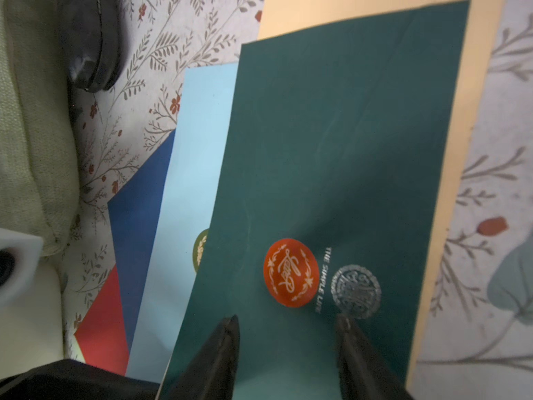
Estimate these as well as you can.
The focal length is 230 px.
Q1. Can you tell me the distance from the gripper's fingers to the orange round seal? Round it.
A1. 3 cm

